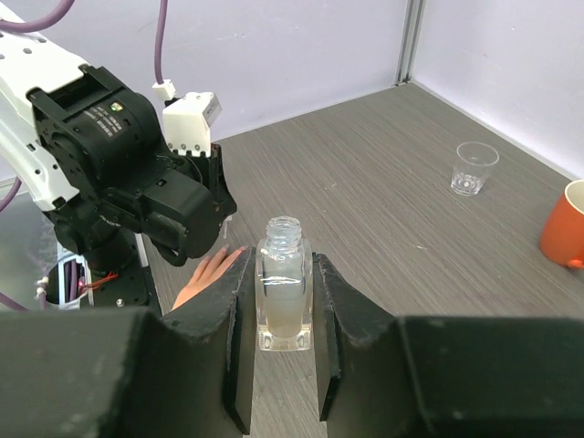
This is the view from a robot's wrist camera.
**Question:** Tell me the distance between the camera and point (312, 127). (in cm)
**Answer:** 76.9

**Question:** Point (338, 380) from point (443, 23), distance? (in cm)
**Answer:** 92.3

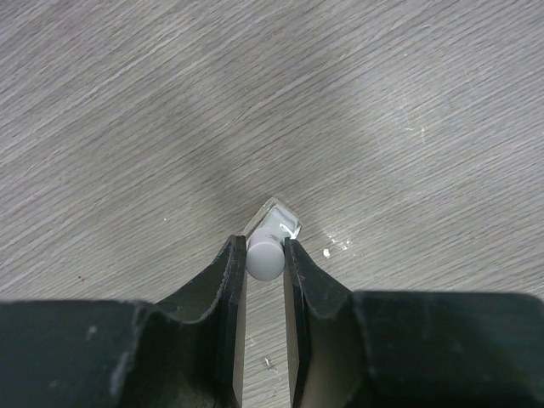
**Question:** Tell me the distance between the camera and point (274, 89). (in cm)
**Answer:** 17.4

**Question:** Point (297, 252) from point (447, 69), distance? (in cm)
**Answer:** 12.4

